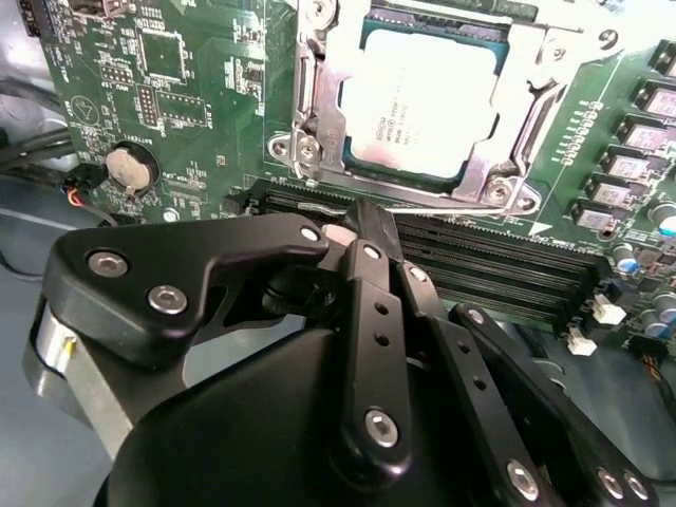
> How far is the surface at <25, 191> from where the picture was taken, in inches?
About 8.9 in.
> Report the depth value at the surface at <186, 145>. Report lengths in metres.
It's roughly 0.172 m from the lens.
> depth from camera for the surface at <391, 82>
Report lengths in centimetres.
Roughly 13.1 cm.
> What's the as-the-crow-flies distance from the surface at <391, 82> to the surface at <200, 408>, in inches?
About 4.3 in apart.
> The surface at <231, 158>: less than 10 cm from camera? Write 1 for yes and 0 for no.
0
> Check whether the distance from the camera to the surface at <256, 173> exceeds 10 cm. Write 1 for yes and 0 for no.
1
